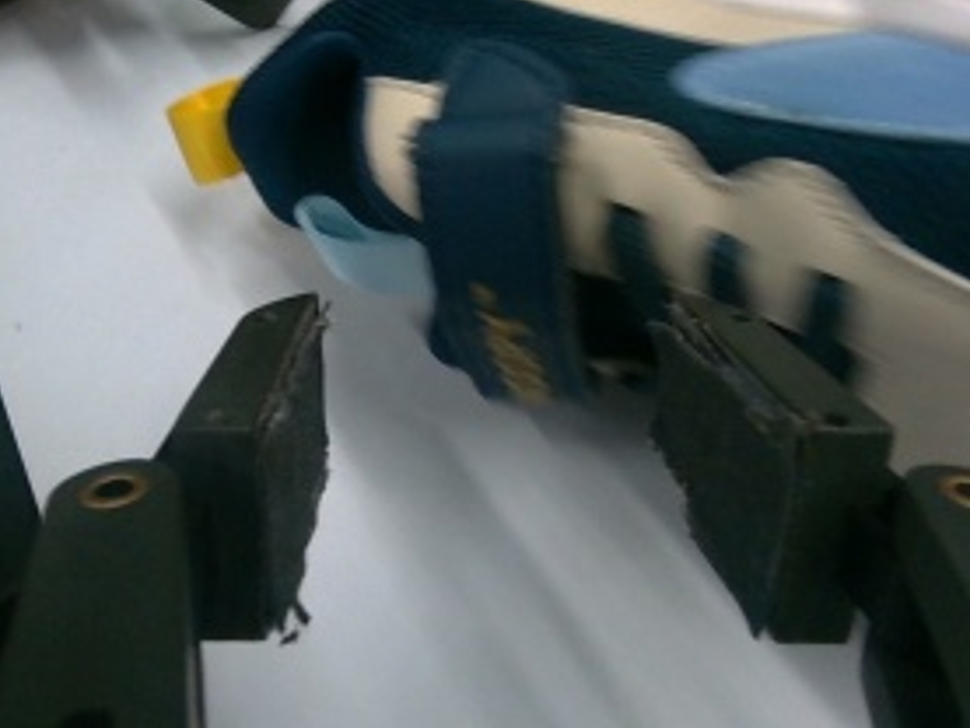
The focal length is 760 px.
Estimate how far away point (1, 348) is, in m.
0.197
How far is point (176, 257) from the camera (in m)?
0.209
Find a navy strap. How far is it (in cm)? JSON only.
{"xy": [492, 218], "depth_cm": 12.9}
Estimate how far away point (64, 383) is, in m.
0.188
